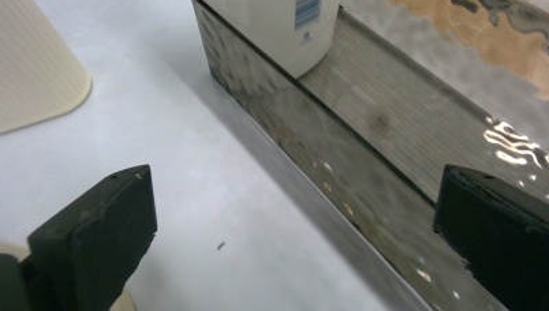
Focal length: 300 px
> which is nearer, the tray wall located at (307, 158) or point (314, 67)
The tray wall located at (307, 158)
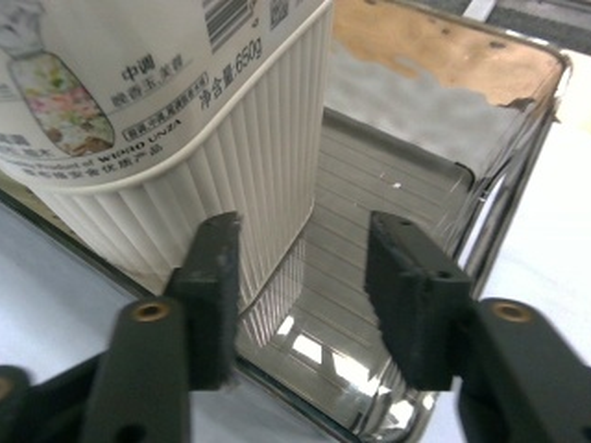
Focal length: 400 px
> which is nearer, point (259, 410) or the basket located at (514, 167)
The basket located at (514, 167)
